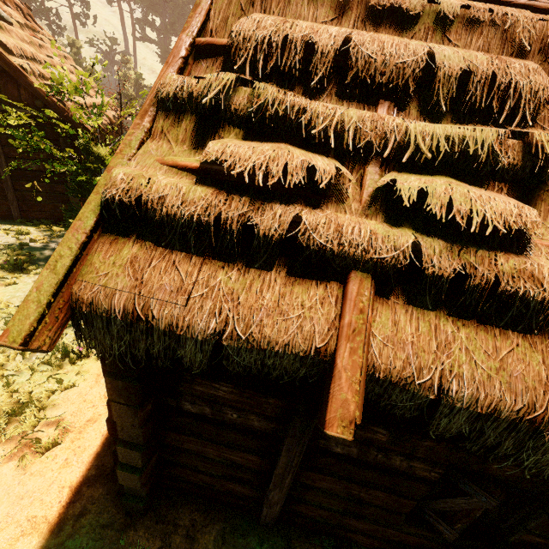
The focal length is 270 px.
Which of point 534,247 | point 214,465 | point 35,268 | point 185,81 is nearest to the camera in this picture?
point 534,247

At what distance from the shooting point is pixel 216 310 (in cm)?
191

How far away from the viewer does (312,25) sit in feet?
8.52

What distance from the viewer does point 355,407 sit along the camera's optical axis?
1608 mm

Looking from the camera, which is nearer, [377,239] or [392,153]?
[377,239]

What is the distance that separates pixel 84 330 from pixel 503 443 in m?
3.12

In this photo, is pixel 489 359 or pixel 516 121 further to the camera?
pixel 516 121

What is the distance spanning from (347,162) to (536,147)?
1525 millimetres

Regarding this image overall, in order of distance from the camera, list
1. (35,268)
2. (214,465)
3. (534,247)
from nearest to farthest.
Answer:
(534,247)
(214,465)
(35,268)

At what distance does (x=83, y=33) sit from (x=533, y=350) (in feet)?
350

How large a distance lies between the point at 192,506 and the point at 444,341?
406cm

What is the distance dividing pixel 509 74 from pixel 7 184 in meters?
13.4

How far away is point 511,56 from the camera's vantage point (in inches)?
102

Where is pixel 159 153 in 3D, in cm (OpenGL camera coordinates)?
(-98, 103, -233)

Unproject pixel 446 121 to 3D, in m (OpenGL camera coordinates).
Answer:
(1.56, 1.39, -2.49)

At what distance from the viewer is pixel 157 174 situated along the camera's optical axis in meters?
2.17

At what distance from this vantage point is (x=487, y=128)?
2.30 meters

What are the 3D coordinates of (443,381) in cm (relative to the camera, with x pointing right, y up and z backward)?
(109, -69, -178)

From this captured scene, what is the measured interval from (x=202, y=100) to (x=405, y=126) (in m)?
1.74

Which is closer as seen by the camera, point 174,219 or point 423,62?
point 174,219

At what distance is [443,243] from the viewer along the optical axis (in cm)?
192

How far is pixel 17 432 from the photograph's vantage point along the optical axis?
4.12 m

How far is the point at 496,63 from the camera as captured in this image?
260 cm
